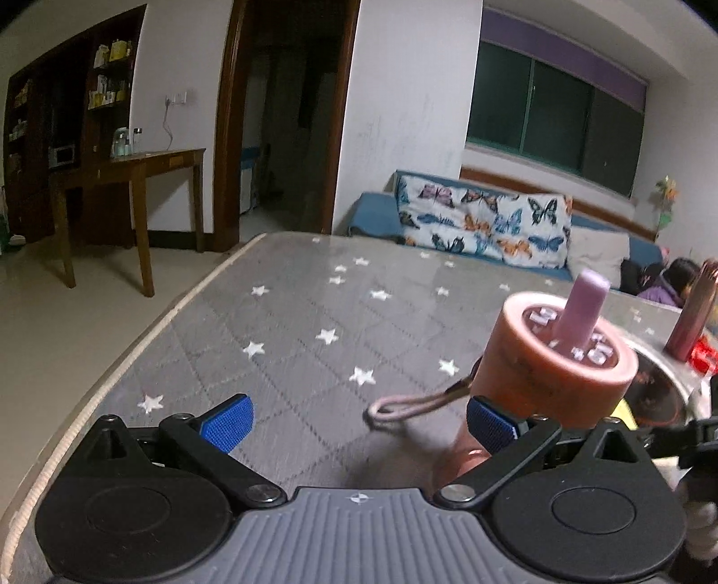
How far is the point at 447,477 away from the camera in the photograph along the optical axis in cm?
21.3

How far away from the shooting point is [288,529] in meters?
0.05

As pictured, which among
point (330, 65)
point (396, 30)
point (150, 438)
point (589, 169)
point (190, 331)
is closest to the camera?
point (150, 438)

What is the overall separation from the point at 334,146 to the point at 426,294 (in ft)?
6.27

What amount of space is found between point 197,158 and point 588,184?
325.3cm

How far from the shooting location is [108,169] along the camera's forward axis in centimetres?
133.0

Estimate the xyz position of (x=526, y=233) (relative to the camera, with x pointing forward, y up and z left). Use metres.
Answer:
(1.885, 0.525, -1.038)

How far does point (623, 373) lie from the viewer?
0.12 metres

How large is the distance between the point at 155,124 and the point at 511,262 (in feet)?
9.08

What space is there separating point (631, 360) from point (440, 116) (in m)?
2.23

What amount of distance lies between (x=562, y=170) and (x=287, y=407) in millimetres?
3142

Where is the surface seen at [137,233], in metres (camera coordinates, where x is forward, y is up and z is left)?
(1.503, 0.457, 1.233)

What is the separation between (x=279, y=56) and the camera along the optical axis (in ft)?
10.68

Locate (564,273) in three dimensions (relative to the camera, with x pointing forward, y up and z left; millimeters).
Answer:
(1831, 272, -1281)

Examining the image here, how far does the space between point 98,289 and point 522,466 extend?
249.2 cm

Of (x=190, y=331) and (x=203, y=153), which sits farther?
(x=203, y=153)

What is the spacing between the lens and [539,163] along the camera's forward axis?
2.39m

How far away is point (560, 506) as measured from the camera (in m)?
0.05

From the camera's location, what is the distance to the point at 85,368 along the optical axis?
1157mm

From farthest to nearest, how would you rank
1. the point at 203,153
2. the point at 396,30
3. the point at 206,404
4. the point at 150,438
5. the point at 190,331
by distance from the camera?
the point at 203,153 → the point at 396,30 → the point at 190,331 → the point at 206,404 → the point at 150,438

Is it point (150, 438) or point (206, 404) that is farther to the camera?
point (206, 404)

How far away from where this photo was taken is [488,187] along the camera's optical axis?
2192mm

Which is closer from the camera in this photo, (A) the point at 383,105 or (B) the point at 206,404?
(B) the point at 206,404
